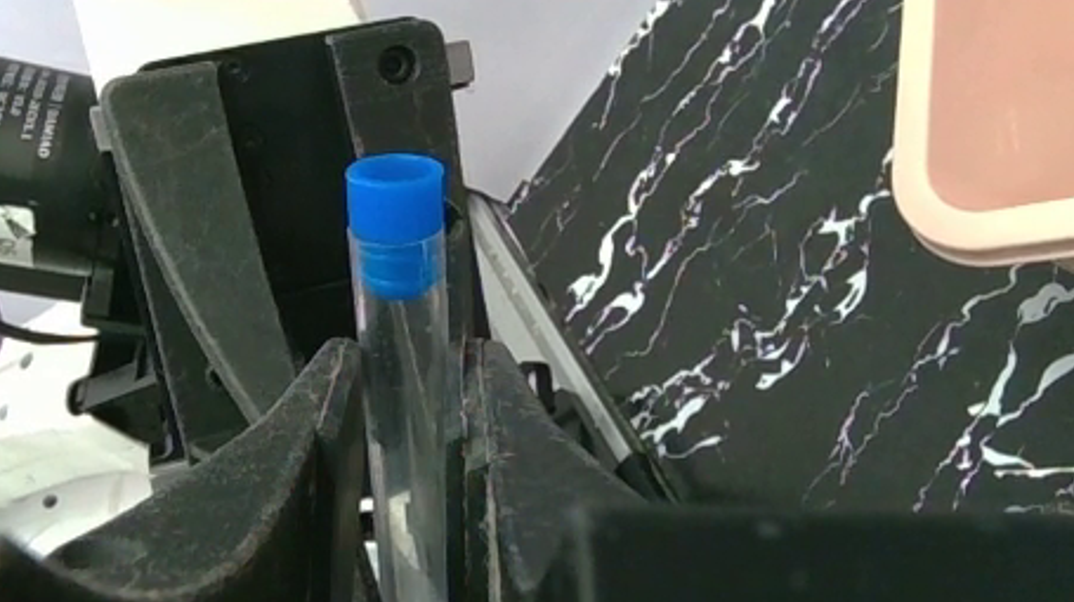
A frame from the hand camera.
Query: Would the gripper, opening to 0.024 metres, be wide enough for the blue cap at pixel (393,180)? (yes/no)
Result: Yes
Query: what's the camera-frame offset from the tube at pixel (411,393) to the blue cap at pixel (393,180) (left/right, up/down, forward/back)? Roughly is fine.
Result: Left 0.00 metres, up 0.03 metres, back 0.01 metres
